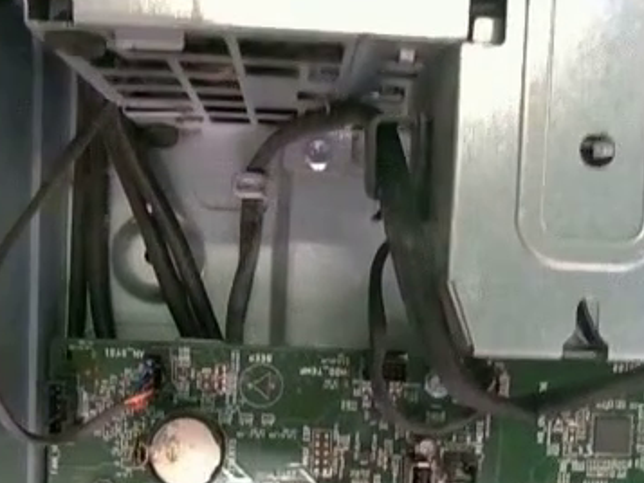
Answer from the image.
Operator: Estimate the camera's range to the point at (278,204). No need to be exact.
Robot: 22 centimeters
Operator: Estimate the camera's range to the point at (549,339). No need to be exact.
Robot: 12 centimeters
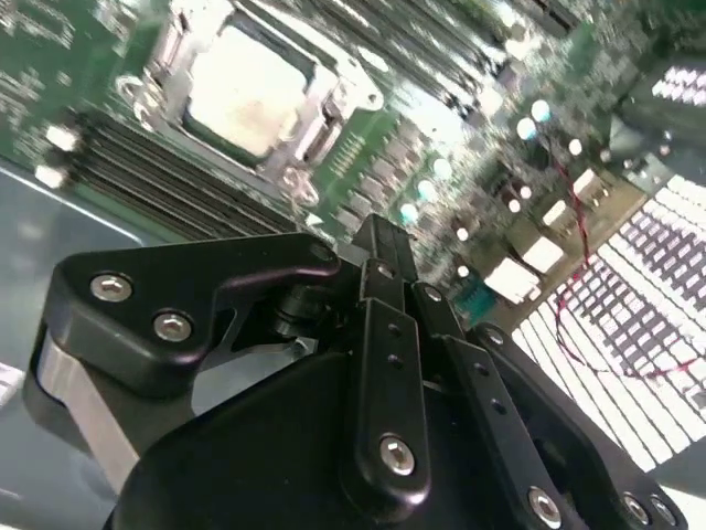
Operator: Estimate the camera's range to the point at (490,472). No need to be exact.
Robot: 7 centimeters
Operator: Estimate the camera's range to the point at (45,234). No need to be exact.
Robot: 22 centimeters
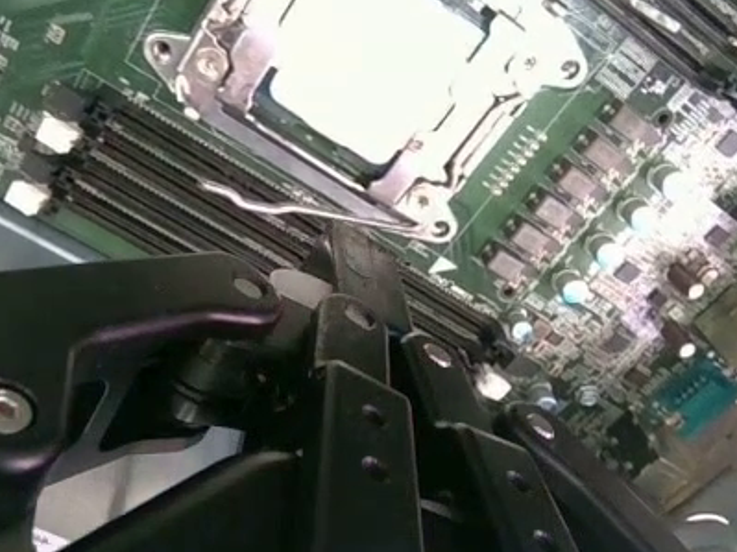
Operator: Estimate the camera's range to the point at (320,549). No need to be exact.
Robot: 7 centimeters
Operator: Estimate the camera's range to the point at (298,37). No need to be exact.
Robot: 19 centimeters
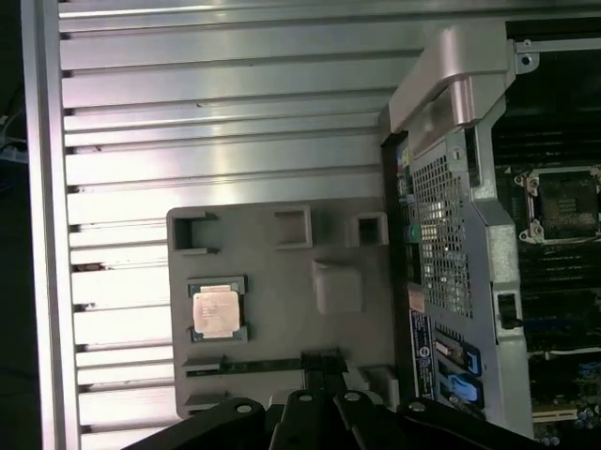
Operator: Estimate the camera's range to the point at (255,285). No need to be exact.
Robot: 36 centimeters
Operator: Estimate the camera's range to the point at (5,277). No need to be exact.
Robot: 113 centimeters
